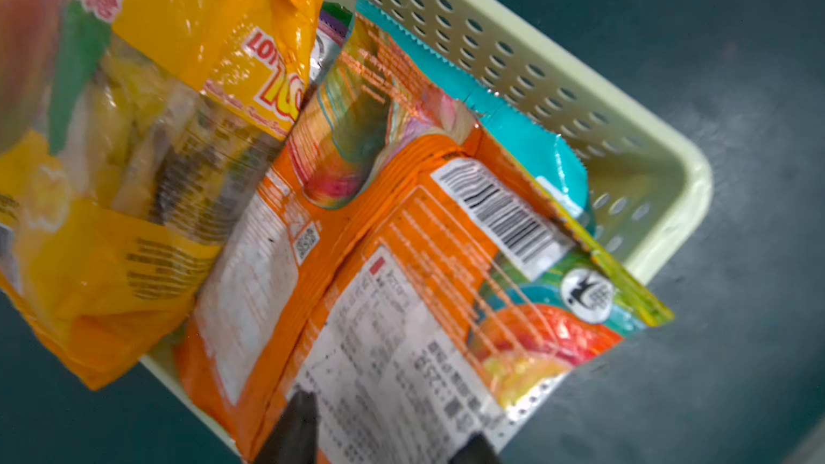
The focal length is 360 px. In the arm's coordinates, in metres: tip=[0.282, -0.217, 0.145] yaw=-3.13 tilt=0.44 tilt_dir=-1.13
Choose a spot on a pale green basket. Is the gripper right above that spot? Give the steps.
Pale green basket: at (693, 175)
Spot straight below the gripper: (418, 279)
Offset right in the image ≈ 0.100 m
Offset up in the image ≈ 0.058 m
Image right, in the arm's axes = (cos(yaw), sin(yaw)) = (cos(-3.13), sin(-3.13)) = (-1.000, -0.012)
Image up, in the arm's axes = (-sin(yaw), cos(yaw)) = (0.012, -1.000)
Move = offset right * image right + offset up * image up = 0.100 * (-1.000, -0.012) + 0.058 * (0.012, -1.000) = (-0.099, -0.059) m
New position = tip + move = (0.282, -0.217) + (-0.099, -0.059) = (0.183, -0.276) m
Length of the move = sqrt((-0.099)^2 + (-0.059)^2) = 0.115 m
Lined up (within 0.02 m)? 0.115 >= 0.02, so no
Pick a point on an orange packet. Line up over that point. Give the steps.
Orange packet: at (396, 298)
Spot straight below the gripper: (418, 279)
Offset right in the image ≈ 0.005 m, ignoring height (the point only appears left of the landing spot because of the viewpoint)
Offset up in the image ≈ 0.030 m, ignoring height (the point only appears below the landing spot because of the viewpoint)
Image right, in the arm's axes = (cos(yaw), sin(yaw)) = (cos(-3.13), sin(-3.13)) = (-1.000, -0.012)
Image up, in the arm's axes = (-sin(yaw), cos(yaw)) = (0.012, -1.000)
Move = offset right * image right + offset up * image up = 0.005 * (-1.000, -0.012) + 0.030 * (0.012, -1.000) = (-0.005, -0.030) m
New position = tip + move = (0.282, -0.217) + (-0.005, -0.030) = (0.277, -0.247) m
Length of the move = sqrt((-0.005)^2 + (-0.030)^2) = 0.030 m
Lined up to begin with (within 0.02 m)? 0.030 >= 0.02, so no
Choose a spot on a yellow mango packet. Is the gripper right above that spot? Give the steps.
Yellow mango packet: at (89, 90)
Spot straight below the gripper: (418, 279)
Offset right in the image ≈ -0.093 m
Offset up in the image ≈ 0.084 m
Image right, in the arm's axes = (cos(yaw), sin(yaw)) = (cos(-3.13), sin(-3.13)) = (-1.000, -0.012)
Image up, in the arm's axes = (-sin(yaw), cos(yaw)) = (0.012, -1.000)
Move = offset right * image right + offset up * image up = -0.093 * (-1.000, -0.012) + 0.084 * (0.012, -1.000) = (0.094, -0.083) m
New position = tip + move = (0.282, -0.217) + (0.094, -0.083) = (0.376, -0.300) m
Length of the move = sqrt(0.094^2 + (-0.083)^2) = 0.125 m
Lined up (within 0.02 m)? 0.125 >= 0.02, so no
